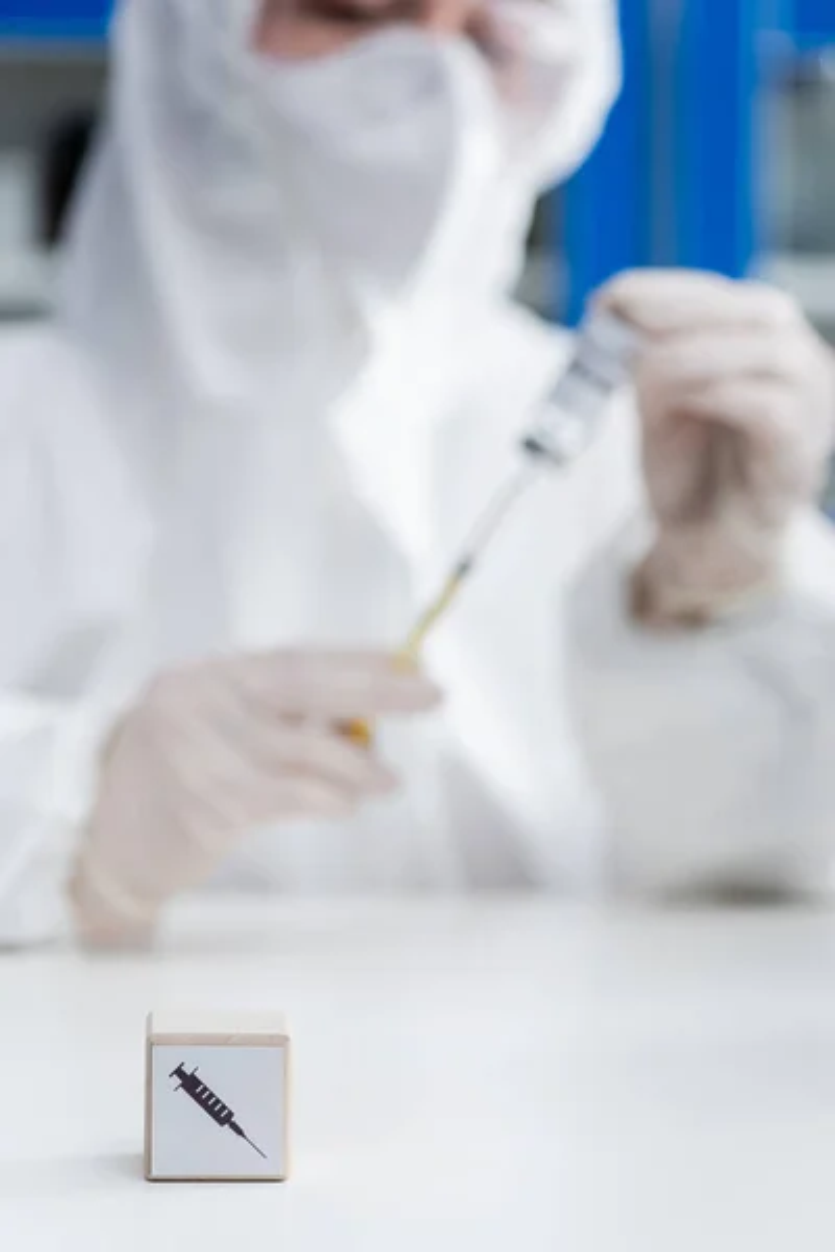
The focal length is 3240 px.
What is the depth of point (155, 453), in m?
1.229
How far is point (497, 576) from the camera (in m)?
1.233
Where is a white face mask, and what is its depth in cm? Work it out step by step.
Location: (393, 159)
Edge pixels: (318, 61), (489, 284)
Apparent size = sqrt((489 - 318)**2 + (284 - 61)**2) = 281 px
Actual size ~ 10.5 cm
Distance from the camera = focal length * actual size / apparent size = 3240 * 10.5 / 281 = 121.1 cm
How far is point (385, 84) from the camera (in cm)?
119.7
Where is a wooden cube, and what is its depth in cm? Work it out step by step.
Location: (216, 1098)
Edge pixels: (216, 1013), (216, 1180)
Apparent size = 1180 - 1013 = 167 px
Actual size ~ 3.6 cm
Distance from the camera = focal length * actual size / apparent size = 3240 * 3.6 / 167 = 69.8 cm
